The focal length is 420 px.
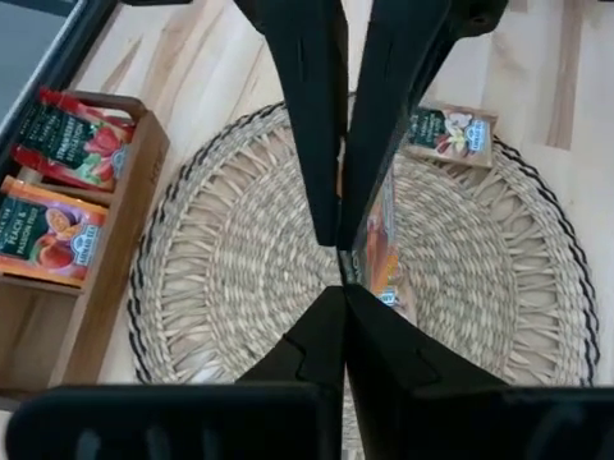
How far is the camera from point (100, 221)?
32.8 cm

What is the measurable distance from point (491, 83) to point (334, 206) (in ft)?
1.218

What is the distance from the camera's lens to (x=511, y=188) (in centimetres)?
36.1

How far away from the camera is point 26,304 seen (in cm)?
32.7

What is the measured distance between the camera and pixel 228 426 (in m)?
0.035

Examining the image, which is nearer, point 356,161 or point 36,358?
point 356,161

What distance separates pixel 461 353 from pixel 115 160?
1.044 feet

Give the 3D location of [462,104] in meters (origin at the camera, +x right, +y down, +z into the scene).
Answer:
(0.149, -0.121, 0.396)

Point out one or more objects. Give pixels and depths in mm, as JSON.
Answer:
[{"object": "brown wooden compartment tray", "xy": [27, 344], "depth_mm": 322}]

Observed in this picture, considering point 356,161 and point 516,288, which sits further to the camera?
point 516,288

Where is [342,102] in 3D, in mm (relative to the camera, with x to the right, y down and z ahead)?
(9, -32, 105)

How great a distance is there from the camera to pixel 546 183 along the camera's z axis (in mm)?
365

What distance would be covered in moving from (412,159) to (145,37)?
1.008 ft

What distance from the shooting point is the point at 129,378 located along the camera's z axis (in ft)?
1.048

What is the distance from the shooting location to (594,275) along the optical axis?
0.336m

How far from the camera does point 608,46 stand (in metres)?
0.415

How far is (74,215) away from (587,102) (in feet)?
1.534

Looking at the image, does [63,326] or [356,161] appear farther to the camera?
[63,326]
